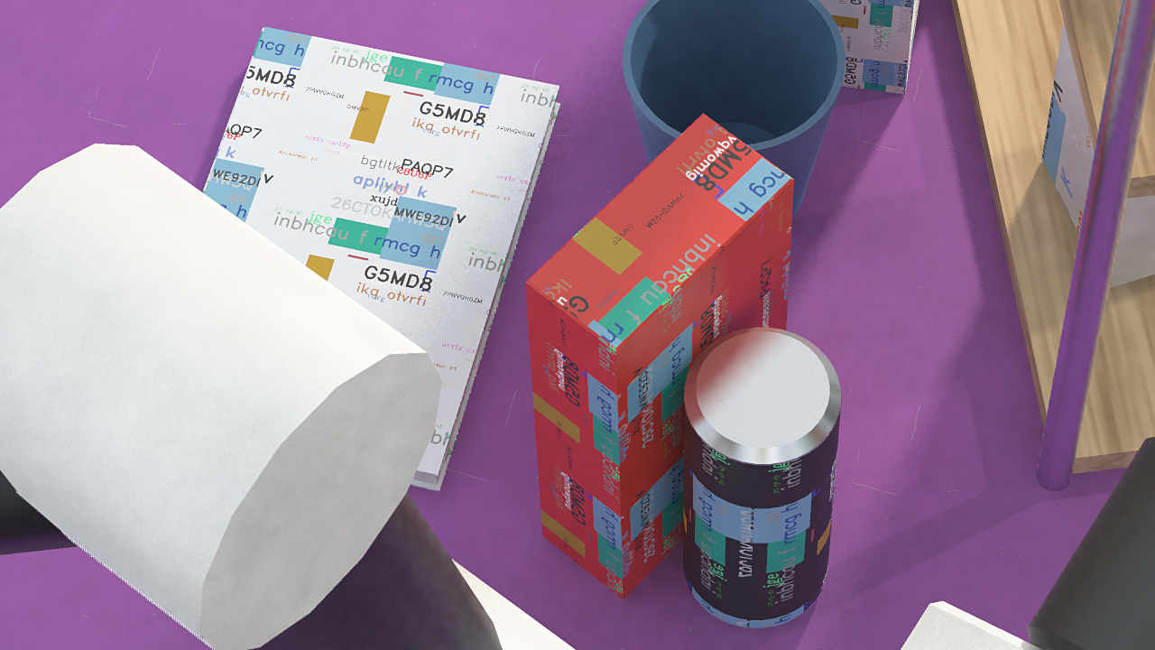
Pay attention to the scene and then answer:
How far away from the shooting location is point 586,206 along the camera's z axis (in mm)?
1418

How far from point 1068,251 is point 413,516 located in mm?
467

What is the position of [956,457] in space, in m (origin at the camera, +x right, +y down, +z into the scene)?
(0.142, 0.049, 1.358)

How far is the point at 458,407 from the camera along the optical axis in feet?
4.456

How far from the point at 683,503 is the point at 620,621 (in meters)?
0.063

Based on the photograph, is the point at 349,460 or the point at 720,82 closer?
the point at 349,460

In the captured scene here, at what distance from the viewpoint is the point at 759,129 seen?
4.690 feet

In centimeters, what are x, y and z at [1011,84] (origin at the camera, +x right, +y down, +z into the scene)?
(17.0, -9.5, 142.8)

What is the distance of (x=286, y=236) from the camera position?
1.398 metres

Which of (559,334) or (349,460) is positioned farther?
(559,334)

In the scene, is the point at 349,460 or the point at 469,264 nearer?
the point at 349,460

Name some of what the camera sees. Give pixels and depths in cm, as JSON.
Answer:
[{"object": "cup", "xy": [737, 76], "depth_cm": 141.1}]

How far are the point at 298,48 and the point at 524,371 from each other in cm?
16.9

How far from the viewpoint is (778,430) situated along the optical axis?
121.3 cm

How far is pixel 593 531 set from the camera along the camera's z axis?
130.3cm

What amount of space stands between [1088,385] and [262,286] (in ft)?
1.668

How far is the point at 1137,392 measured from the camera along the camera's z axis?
1356 millimetres

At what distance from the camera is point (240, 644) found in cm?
86.8
